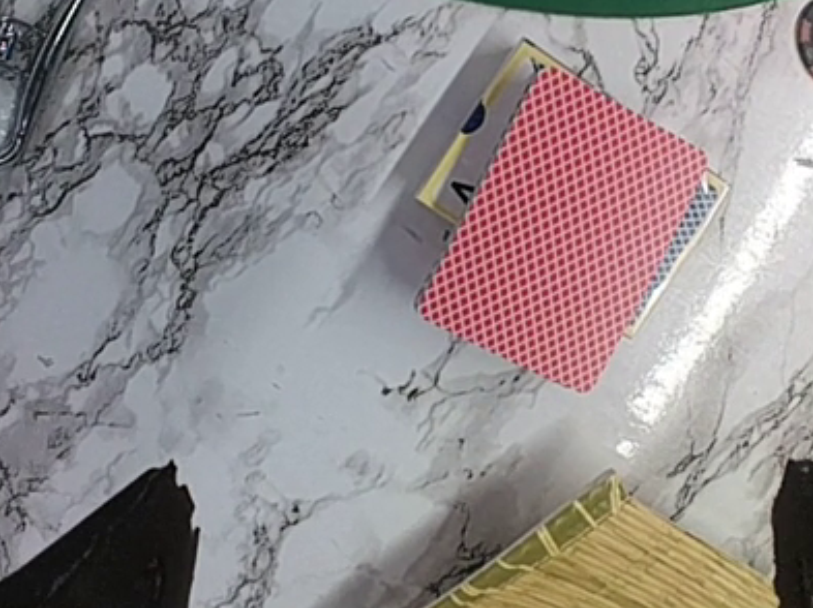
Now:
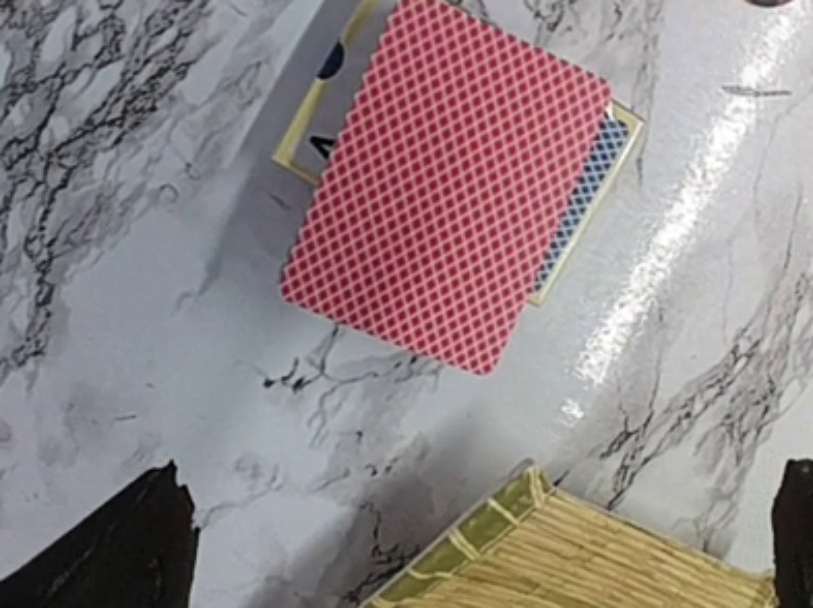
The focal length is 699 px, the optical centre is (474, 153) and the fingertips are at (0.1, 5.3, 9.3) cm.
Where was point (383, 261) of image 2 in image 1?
[510, 291]
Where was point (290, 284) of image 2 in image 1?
[429, 305]
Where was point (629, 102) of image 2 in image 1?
[717, 168]
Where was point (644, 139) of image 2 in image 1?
[728, 201]
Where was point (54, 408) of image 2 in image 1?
[182, 401]
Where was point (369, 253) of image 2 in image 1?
[499, 283]
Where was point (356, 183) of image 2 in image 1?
[493, 224]
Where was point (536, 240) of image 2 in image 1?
[637, 282]
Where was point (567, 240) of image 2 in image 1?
[659, 284]
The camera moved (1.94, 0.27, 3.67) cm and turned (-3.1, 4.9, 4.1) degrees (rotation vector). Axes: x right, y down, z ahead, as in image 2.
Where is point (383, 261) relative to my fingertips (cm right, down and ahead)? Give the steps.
Same point in image 1: (510, 291)
Lens distortion: small
With the camera's turn undone = (510, 291) rotated by (3.1, -4.9, -4.1) degrees = (458, 251)
Disparity in x = 458 - 383 = 75 px
Pixels from centre = 458 - 474 = -16 px
Depth = (focal length · move right - pixels from centre · move ahead) / disparity = (699 · 1.94 - (-16) · 3.67) / 75 = (1356.06 - (-58.72)) / 75 = 1414.78 / 75 = 18.9 cm
Right of the camera = (x - centre x) · depth / focal length = (383 - 474) · 18.9 / 699 = -2.5 cm
Down from the camera = (y - centre y) · depth / focal length = (261 - 153) · 18.9 / 699 = 2.9 cm
Offset = (right, down, depth) - fingertips = (-2.5, 2.9, 18.9) - (0.1, 5.3, 9.3) = (-2.6, -2.4, 9.6) cm
Would the fingertips close on that exact spot? no
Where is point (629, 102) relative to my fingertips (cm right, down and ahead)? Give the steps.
Same point in image 1: (717, 168)
Lens distortion: too large to triangulate
Estimated depth ≈ 22.5 cm
Right of the camera = (x - centre x) · depth / focal length = (629 - 474) · 22.5 / 699 = 5.0 cm
Down from the camera = (y - centre y) · depth / focal length = (102 - 153) · 22.5 / 699 = -1.6 cm
Offset = (right, down, depth) - fingertips = (5.0, -1.6, 22.5) - (0.1, 5.3, 9.3) = (4.9, -6.9, 13.2) cm
Would the fingertips close on that exact spot? no
